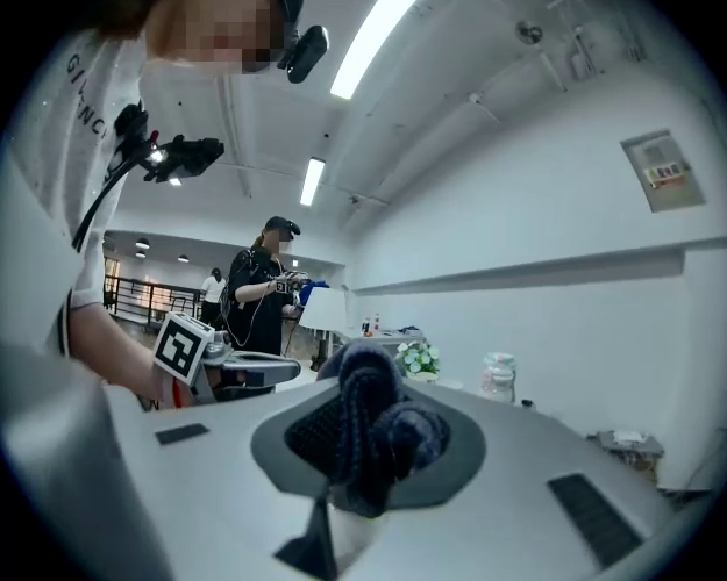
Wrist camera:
1. How much distance lies between pixel <320, 402> and pixel <390, 392>, point to point, in cm? No need to be exact. Format: JSON
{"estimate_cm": 3}
2. What distance is pixel <360, 359> from the camera at, in cm? No need to be exact. Format: JSON
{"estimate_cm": 8}
3. Could you work out the distance between pixel <360, 359> and pixel <336, 295>, in cm? No need to be exact. Format: JSON
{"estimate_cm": 67}
4. How far back from the lens is pixel <390, 392>, in cm? No need to be exact. Format: JSON
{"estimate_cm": 8}
5. Is it pixel <360, 400> or pixel <336, 295> that's closer to the camera? Format: JSON
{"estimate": "pixel <360, 400>"}
6. From this vantage point, how far off is pixel <320, 402>, in cm? No need to be exact. Format: JSON
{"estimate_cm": 8}
